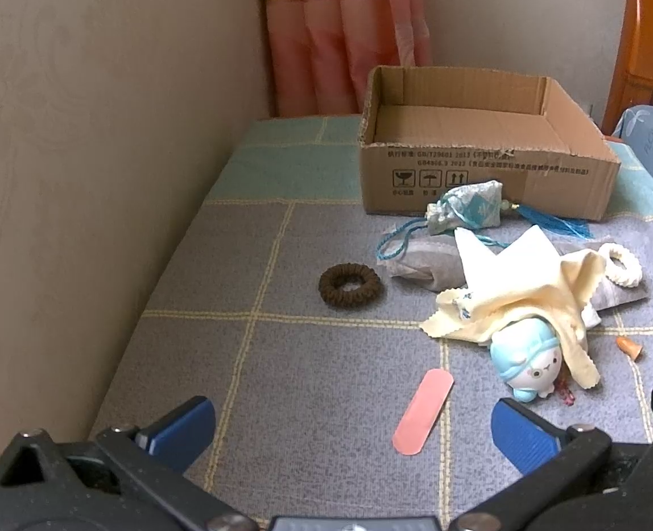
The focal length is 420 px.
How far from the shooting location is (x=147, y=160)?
0.384 meters

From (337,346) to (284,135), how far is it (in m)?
0.350

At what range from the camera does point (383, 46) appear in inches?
29.76

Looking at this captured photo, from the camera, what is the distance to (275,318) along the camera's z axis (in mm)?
331

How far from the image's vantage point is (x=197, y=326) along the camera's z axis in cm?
33.4

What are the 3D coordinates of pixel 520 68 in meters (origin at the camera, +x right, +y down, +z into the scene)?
(0.564, -0.604, 1.078)

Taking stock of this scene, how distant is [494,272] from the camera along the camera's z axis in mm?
285

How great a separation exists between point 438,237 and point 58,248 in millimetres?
298

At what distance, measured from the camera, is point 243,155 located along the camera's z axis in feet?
1.746

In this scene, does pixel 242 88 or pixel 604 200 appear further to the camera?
pixel 242 88

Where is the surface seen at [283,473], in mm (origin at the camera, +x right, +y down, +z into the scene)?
(-28, 127, 238)

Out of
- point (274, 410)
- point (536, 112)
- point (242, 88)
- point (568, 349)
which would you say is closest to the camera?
point (568, 349)

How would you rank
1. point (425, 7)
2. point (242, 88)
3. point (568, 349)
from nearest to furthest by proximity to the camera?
point (568, 349) → point (242, 88) → point (425, 7)

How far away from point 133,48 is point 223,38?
25.2 cm

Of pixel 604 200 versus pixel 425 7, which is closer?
pixel 604 200

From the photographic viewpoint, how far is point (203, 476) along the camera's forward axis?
239 mm

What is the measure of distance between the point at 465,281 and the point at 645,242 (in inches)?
8.57

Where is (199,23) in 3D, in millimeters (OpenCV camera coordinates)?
(-168, -317, 471)

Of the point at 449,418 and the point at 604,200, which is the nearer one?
the point at 449,418

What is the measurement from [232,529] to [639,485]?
74mm

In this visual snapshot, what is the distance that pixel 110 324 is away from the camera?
324 mm

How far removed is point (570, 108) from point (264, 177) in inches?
15.08

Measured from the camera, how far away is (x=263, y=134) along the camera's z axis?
570 mm
